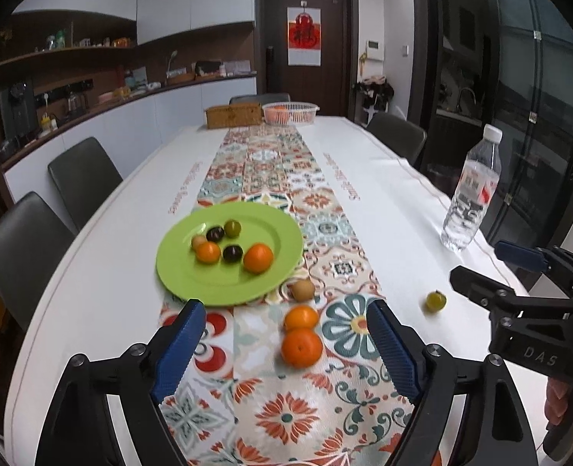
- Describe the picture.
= A black gripper reaches over a white table with a patterned runner, a green plate, small round fruits and a clear bottle, with dark chairs and a kitchen counter around it.
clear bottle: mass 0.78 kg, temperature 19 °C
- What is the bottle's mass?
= 0.78 kg
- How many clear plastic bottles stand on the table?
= There is one clear plastic bottle on the table.
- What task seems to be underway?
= Sorting fruit onto a plate
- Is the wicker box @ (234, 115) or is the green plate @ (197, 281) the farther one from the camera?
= wicker box
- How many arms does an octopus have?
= An octopus has eight arms.
